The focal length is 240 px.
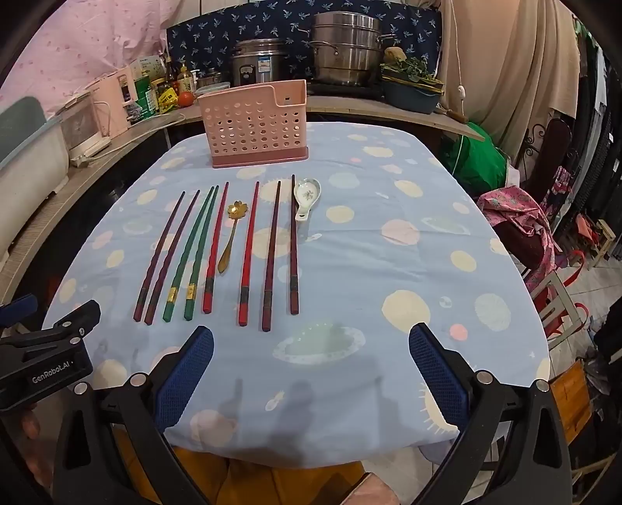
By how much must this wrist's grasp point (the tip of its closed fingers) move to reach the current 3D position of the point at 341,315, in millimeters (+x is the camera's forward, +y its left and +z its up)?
(79, -24, -11)

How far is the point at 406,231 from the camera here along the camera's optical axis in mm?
278

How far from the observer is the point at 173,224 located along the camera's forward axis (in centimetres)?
30.0

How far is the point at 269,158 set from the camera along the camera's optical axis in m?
0.40

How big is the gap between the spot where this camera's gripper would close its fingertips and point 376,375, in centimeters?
8.4

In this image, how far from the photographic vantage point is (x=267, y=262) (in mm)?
251

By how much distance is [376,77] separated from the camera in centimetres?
72.7

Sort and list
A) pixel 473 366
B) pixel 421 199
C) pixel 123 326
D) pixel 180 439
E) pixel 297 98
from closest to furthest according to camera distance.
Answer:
pixel 180 439, pixel 473 366, pixel 123 326, pixel 421 199, pixel 297 98

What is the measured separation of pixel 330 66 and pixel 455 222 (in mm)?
769

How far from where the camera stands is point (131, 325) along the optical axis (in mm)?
195

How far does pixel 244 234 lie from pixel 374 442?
0.26m

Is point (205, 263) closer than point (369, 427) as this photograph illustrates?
No

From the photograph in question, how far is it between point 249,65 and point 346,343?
1.03m

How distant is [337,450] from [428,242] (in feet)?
0.79

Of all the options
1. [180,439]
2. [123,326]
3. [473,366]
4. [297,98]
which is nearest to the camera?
[180,439]

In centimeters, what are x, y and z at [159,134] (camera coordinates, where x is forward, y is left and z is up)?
(60.3, 51.4, 42.6)

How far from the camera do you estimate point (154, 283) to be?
0.760ft

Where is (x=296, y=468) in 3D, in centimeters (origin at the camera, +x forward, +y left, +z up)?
(12.4, 1.2, -14.7)

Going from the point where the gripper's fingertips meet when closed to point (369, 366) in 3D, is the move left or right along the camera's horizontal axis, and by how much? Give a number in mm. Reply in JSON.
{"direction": "right", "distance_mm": 45}

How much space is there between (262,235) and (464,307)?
237 mm

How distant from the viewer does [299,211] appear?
0.982 ft

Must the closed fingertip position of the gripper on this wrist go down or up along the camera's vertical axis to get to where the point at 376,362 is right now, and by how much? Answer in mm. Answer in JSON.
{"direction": "down", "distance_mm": 45}

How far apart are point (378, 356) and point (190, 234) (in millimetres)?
258

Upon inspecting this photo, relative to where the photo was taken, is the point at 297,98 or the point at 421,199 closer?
the point at 421,199

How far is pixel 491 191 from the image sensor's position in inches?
29.64

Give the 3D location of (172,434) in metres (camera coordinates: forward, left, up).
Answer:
(0.131, 0.113, -0.139)

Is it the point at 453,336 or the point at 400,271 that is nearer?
the point at 453,336
